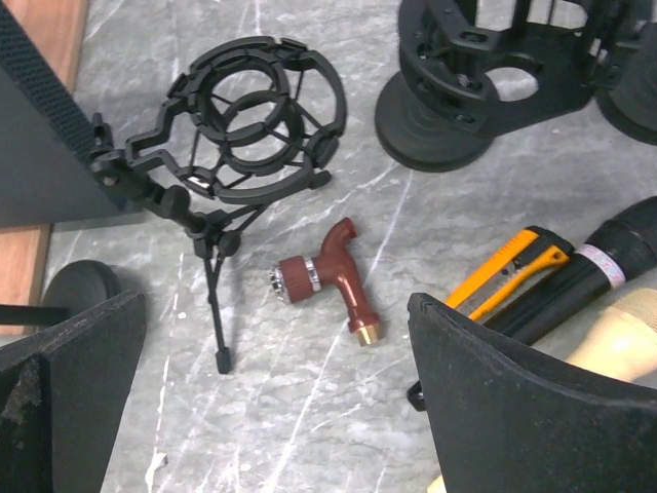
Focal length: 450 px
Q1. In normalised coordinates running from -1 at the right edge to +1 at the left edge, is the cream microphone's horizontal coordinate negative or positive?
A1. negative

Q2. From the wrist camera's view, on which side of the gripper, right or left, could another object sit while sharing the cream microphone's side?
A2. right

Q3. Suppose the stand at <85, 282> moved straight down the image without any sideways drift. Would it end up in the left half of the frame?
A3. yes

